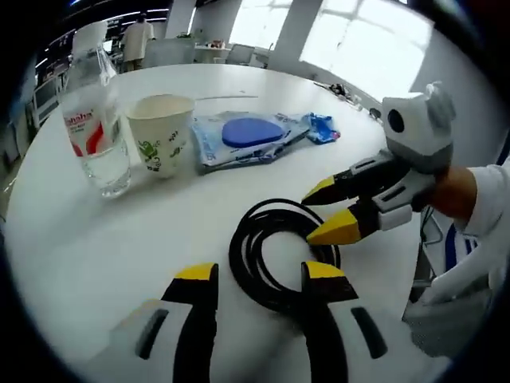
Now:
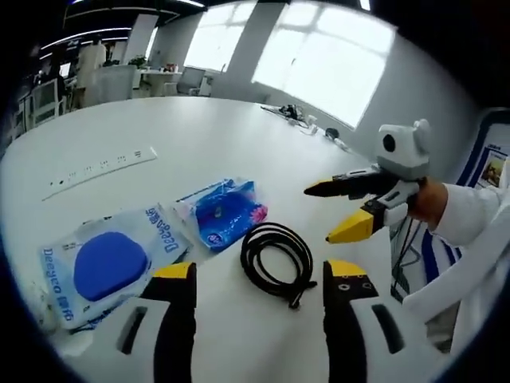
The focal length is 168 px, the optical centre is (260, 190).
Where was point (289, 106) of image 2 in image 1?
[338, 85]
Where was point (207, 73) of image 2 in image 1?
[256, 50]
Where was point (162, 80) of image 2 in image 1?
[211, 55]
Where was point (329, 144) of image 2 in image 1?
[373, 120]
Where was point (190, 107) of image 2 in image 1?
[260, 74]
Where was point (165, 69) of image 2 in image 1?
[212, 45]
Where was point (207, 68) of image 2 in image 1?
[255, 46]
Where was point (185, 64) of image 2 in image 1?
[230, 41]
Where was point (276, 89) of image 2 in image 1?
[323, 69]
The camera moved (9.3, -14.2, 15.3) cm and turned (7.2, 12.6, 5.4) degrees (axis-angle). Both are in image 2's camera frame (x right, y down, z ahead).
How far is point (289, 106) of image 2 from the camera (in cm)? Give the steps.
Match in image 1: (338, 85)
Lens distortion: too large to triangulate
Estimated depth ≈ 134.2 cm
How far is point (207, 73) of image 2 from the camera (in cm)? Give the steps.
Match in image 1: (256, 50)
Lens distortion: too large to triangulate
Estimated depth ≈ 261.1 cm
